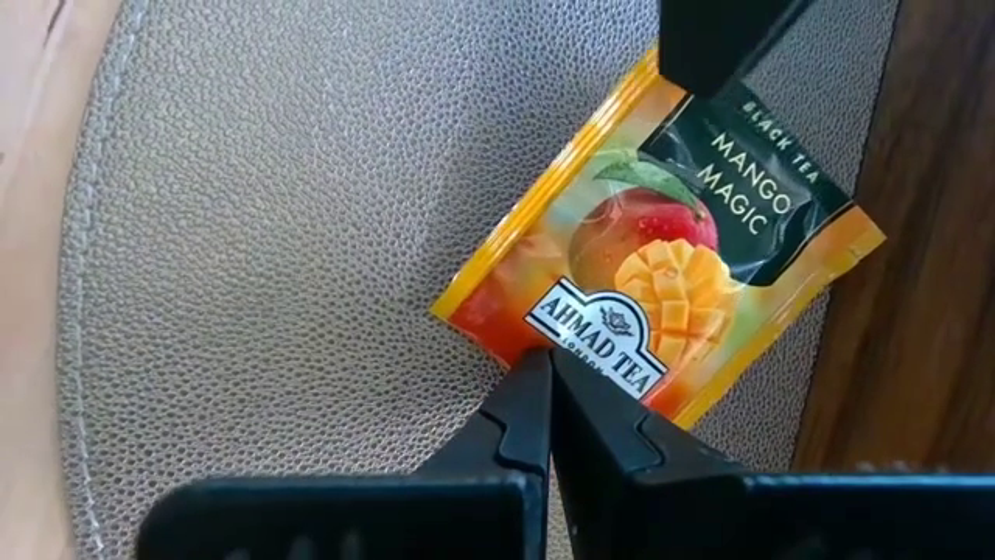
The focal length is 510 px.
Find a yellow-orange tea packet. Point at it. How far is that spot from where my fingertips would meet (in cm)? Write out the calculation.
Where the fingertips would meet: at (553, 366), depth ≈ 10.9 cm
Yellow-orange tea packet: at (681, 231), depth ≈ 9.6 cm
Forward = object depth - fingertip depth = 9.6 - 10.9 = -1.3 cm
Right of the fingertips ≈ 2.3 cm
Down from the fingertips ≈ -2.8 cm
Distance = √(forward² + right² + down²) = √((-1.3)² + 2.3² + (-2.8)²) = 3.8 cm
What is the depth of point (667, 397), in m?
0.10
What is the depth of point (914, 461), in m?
0.10
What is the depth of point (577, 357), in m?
0.10
